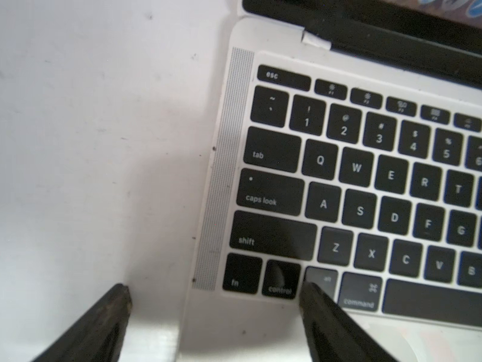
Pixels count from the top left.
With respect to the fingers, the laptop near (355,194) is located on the right.
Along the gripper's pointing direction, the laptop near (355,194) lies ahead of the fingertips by 1.5 cm.
